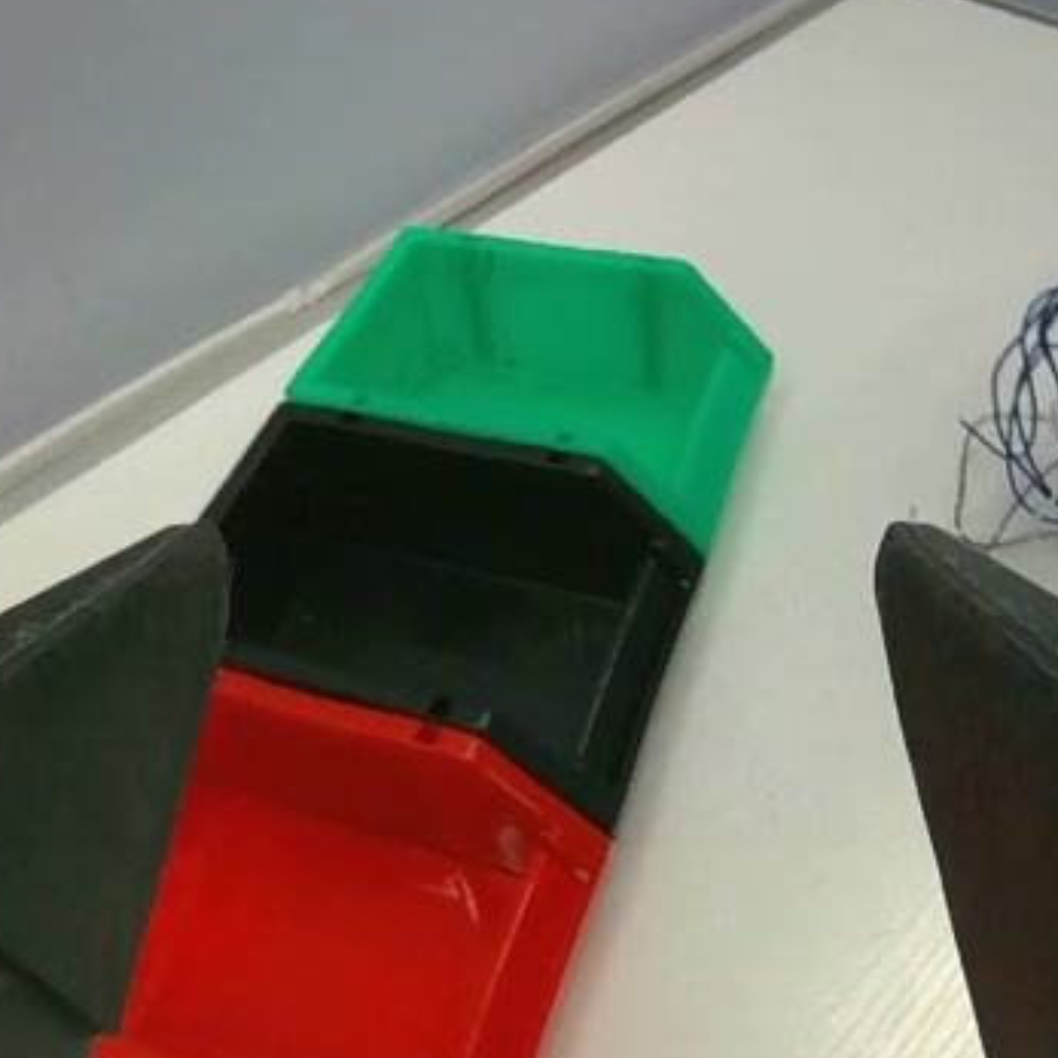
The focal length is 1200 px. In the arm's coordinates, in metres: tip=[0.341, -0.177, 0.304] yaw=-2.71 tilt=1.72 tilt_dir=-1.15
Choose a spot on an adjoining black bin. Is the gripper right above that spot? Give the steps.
Adjoining black bin: pixel (461, 580)
Spot straight below the gripper: below the picture
Offset right in the picture ≈ -0.084 m
Offset up in the picture ≈ 0.228 m
Picture right, in the arm's axes = (cos(yaw), sin(yaw)) = (cos(-2.71), sin(-2.71)) = (-0.908, -0.418)
Picture up, in the arm's axes = (-sin(yaw), cos(yaw)) = (0.418, -0.908)
Move = offset right × picture right + offset up × picture up = -0.084 × (-0.908, -0.418) + 0.228 × (0.418, -0.908) = (0.172, -0.172) m
Target = tip + move = (0.341, -0.177) + (0.172, -0.172) = (0.513, -0.349) m
Distance to move = √(0.172² + (-0.172)²) = 0.243 m
Lined up (within 0.02 m)? 0.243 ≥ 0.02, so no
